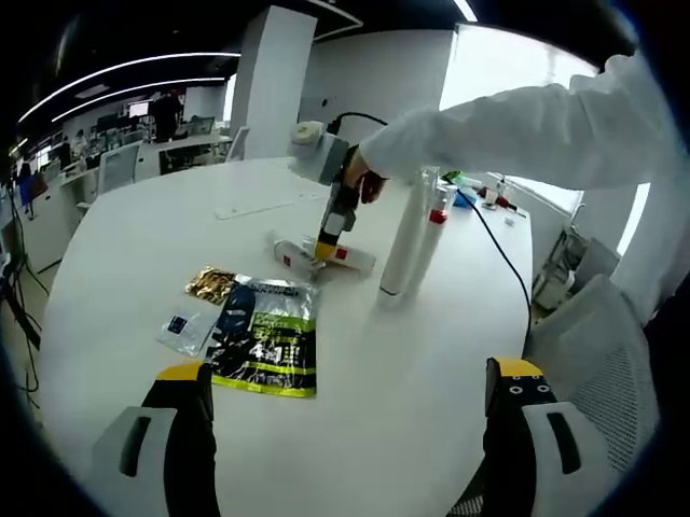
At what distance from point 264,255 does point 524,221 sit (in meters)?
1.335

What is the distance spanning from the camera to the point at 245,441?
12.9 centimetres

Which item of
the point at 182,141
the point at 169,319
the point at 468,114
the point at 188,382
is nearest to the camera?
the point at 188,382

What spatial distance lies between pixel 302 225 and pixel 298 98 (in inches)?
114.55

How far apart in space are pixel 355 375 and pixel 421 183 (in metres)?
0.200

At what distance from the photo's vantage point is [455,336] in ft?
0.887

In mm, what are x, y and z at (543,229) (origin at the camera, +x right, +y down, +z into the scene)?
(1899, -284, 1619)

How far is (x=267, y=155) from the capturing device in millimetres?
2670

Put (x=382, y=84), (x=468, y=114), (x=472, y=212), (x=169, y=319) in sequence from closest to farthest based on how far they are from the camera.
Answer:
(x=468, y=114) → (x=169, y=319) → (x=472, y=212) → (x=382, y=84)

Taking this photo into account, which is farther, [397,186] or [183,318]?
[397,186]

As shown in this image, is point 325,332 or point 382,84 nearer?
point 325,332

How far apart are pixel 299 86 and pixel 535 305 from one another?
3779 mm

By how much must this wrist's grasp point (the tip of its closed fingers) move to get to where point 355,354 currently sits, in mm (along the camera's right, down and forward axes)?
(9, 52, 106)

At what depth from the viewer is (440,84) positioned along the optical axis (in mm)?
1851

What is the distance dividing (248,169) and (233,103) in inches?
101.28

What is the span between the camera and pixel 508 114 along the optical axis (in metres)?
0.149

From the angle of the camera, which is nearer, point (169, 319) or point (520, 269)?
point (169, 319)

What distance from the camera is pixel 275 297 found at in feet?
0.899

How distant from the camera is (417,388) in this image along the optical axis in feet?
0.666

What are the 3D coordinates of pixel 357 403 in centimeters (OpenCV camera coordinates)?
(0.7, 13.4, 18.3)

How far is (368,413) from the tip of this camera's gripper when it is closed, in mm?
107

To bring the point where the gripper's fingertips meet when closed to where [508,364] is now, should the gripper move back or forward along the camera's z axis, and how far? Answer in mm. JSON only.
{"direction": "back", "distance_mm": 43}

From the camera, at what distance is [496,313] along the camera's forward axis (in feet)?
1.048

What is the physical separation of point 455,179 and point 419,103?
177.6 cm

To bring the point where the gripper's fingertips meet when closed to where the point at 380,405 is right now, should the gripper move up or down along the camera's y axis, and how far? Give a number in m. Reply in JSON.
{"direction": "down", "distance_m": 0.088}

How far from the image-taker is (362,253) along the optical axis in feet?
1.120

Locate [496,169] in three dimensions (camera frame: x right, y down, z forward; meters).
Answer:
(0.163, -0.099, 0.201)
